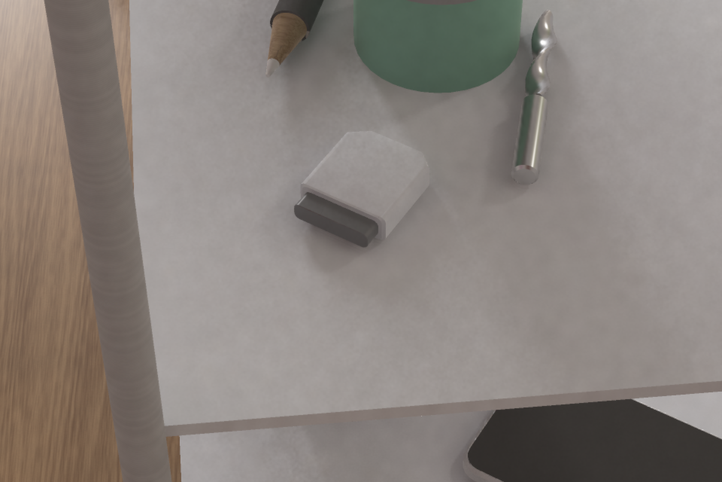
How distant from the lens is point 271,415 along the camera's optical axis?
1.837 feet

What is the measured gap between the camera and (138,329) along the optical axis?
51.5 cm

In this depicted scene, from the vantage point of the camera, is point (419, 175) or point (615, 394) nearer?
point (615, 394)

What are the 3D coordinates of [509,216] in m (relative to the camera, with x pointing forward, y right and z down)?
(0.615, 0.049, -0.008)

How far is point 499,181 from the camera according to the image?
62.6 centimetres

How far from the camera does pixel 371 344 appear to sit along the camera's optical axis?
1.897ft

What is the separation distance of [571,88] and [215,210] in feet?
0.44

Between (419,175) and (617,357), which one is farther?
(419,175)

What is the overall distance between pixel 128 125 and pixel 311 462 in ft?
0.81

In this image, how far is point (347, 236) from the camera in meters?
0.60

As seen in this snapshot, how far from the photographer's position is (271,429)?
0.86m

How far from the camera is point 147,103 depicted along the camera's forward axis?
0.65m

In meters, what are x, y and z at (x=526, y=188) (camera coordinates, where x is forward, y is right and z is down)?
(0.624, 0.055, -0.017)

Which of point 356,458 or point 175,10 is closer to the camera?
point 175,10

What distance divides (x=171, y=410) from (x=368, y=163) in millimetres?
112

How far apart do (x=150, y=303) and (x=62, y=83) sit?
15.3cm

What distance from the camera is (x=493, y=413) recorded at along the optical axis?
85.4 cm
